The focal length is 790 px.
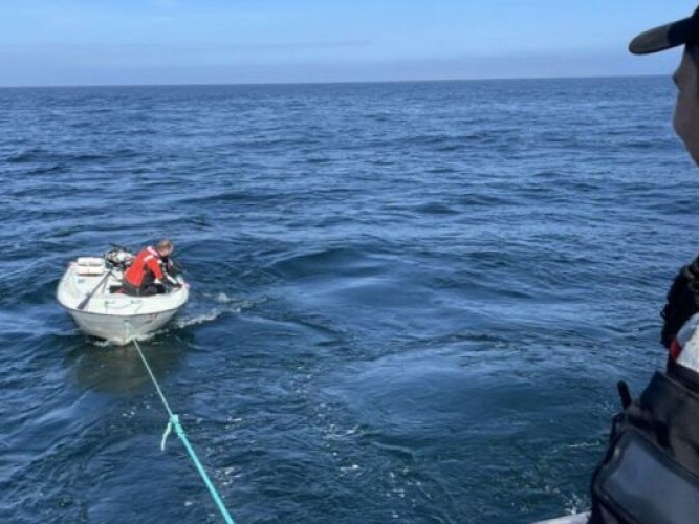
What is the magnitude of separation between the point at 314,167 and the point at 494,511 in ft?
110

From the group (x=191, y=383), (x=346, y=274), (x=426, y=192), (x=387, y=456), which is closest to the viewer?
(x=387, y=456)

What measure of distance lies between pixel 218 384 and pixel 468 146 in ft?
128

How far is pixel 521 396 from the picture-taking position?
40.7 ft

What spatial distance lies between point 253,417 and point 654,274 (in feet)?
40.7

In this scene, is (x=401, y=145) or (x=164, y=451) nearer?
(x=164, y=451)

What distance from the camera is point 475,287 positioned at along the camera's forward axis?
19036 mm

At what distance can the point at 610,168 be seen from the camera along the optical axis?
38.4 metres

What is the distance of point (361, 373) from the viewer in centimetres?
1364

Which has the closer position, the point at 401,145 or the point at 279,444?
the point at 279,444

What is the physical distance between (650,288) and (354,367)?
28.0 feet

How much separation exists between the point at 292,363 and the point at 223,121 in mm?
65349

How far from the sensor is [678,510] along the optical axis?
4.24 feet

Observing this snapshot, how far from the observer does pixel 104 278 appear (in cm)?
1575

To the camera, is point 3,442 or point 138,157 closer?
point 3,442

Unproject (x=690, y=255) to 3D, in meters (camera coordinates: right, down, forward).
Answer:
(9.43, -0.19, 21.86)

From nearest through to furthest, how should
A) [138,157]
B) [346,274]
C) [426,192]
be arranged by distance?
[346,274], [426,192], [138,157]

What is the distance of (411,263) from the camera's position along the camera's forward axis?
21.4 m

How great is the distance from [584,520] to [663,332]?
2695mm

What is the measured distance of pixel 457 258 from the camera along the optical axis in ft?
71.8

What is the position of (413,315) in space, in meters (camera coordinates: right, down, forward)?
(1.37, 1.16, 16.83)

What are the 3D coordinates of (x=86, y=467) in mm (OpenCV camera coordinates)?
(-3612, 2827, 10741)

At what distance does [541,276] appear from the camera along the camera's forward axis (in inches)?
783
